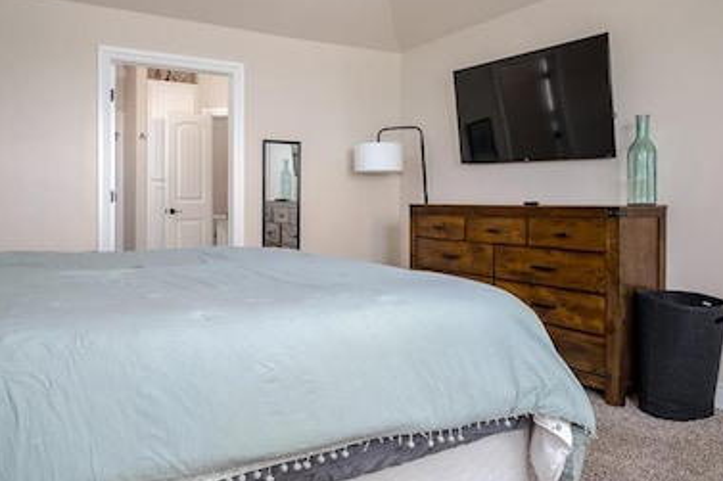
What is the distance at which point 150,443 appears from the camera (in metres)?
1.13

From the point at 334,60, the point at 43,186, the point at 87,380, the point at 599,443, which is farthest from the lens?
the point at 334,60

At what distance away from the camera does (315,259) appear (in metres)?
2.45

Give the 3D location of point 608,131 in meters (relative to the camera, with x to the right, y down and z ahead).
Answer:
(1.42, -0.63, 3.47)

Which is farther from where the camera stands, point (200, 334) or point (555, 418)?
point (555, 418)

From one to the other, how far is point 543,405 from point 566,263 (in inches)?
69.6

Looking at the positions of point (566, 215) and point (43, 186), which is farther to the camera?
point (43, 186)

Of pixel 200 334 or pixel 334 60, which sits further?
pixel 334 60

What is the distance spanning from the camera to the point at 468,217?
12.6 feet

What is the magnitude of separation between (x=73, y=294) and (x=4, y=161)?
2.69 meters

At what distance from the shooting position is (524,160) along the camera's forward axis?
13.3 feet

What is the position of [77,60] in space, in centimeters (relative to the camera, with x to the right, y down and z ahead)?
(-187, -119, 391)

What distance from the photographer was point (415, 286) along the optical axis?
177 centimetres

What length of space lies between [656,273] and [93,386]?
303cm

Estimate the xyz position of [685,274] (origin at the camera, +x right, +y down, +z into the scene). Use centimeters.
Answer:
(173, 19, 321)

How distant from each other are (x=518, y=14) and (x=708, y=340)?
2.47 metres

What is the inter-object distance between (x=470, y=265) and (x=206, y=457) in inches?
112

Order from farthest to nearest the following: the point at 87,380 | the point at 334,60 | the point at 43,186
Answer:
the point at 334,60 → the point at 43,186 → the point at 87,380

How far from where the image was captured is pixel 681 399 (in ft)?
9.33

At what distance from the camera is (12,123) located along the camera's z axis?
373 cm

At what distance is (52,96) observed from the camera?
3.84m

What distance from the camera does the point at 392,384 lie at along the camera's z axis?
1.42 m

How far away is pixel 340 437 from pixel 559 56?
3.08 meters
